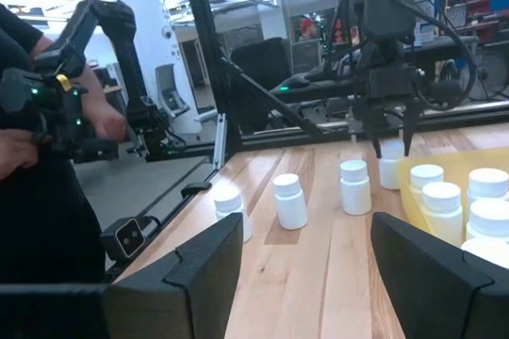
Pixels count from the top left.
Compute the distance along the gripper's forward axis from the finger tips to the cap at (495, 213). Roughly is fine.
0.14 meters
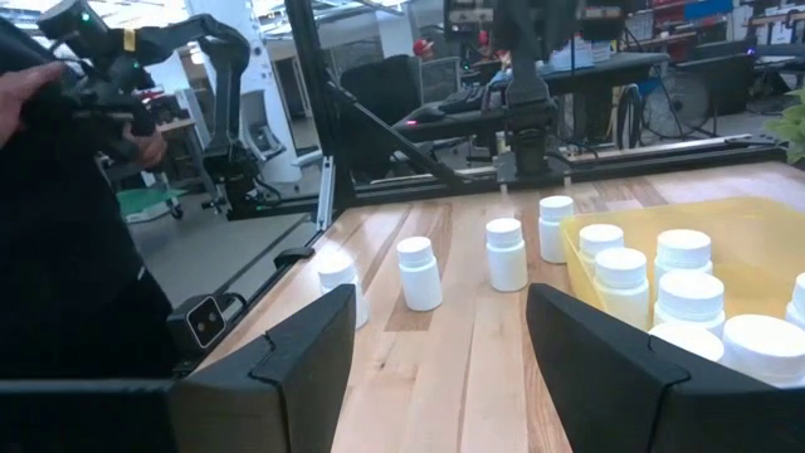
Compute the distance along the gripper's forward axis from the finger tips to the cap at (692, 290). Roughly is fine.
0.14 meters
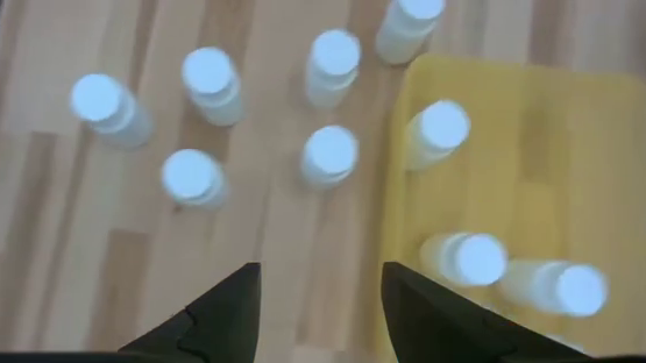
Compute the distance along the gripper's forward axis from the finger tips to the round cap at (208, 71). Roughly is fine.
0.19 meters
